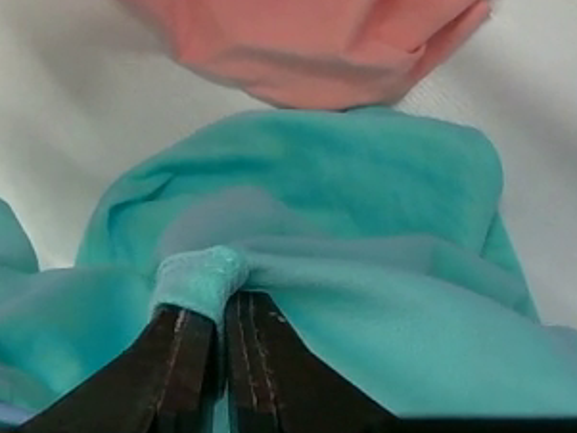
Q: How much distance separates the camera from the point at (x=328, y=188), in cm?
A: About 45.9 centimeters
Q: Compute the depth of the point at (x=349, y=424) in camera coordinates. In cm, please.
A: About 8.0 centimeters
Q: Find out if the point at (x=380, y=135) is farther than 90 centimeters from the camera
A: No
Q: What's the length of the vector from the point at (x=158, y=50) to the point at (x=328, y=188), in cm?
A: About 14.9 centimeters
